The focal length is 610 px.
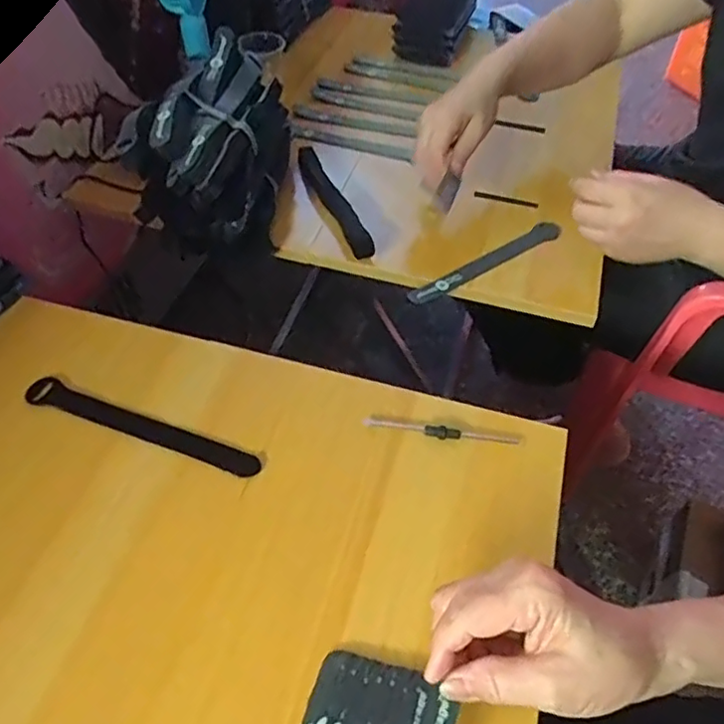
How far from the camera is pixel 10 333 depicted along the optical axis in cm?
51.2

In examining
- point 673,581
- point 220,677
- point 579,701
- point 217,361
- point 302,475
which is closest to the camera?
point 579,701

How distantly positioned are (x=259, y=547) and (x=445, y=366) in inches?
35.56

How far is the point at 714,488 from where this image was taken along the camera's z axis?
3.657 feet

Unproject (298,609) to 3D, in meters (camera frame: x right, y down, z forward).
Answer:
(-0.039, 0.152, 0.376)

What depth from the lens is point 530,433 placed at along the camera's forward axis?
46.2 cm

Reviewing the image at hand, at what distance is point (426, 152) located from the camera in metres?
0.608

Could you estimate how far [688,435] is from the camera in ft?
3.747

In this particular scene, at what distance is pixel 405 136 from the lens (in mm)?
769

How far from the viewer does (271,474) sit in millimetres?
436

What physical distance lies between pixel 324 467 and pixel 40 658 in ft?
0.682

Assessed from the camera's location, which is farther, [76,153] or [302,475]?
[76,153]

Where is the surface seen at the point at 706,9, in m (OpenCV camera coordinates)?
(0.364, -0.372, 0.643)

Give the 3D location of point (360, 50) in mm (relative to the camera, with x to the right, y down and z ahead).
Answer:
(-2, -451, 881)

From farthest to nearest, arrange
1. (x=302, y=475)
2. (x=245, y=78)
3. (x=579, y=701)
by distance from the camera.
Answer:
(x=245, y=78) > (x=302, y=475) > (x=579, y=701)

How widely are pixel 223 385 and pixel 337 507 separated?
0.136m

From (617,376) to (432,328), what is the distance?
451 millimetres

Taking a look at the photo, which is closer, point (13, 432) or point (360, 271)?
point (13, 432)

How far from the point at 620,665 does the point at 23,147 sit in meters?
0.714

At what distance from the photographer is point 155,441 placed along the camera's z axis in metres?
0.449

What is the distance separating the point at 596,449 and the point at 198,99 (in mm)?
802

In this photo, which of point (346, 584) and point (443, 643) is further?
point (346, 584)

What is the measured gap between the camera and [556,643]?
0.306m
